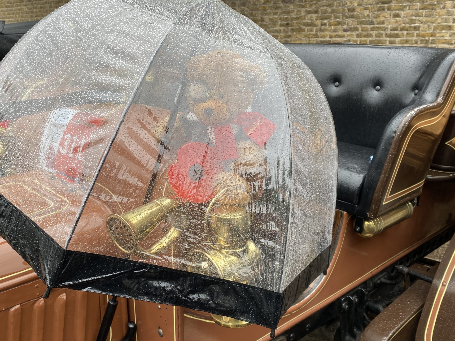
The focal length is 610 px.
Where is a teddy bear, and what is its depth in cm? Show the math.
Pixel: (222, 131)
Edge pixels: (217, 202), (227, 50)
Size in the image = √((227 - 217)² + (202 - 50)²) = 152 px
Real size ≈ 32.7 cm
Depth = focal length · real size / size in the image = 610 · 32.7 / 152 = 131.2 cm
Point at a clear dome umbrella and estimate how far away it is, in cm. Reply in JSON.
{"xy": [156, 154], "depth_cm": 130.4}
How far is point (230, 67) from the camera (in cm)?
133.8
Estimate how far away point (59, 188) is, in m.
1.332
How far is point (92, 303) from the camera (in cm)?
171.1
